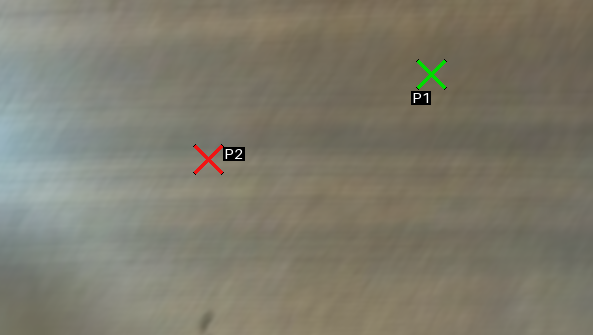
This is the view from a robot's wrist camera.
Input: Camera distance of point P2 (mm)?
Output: About 331 millimeters
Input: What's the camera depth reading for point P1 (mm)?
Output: About 329 millimeters
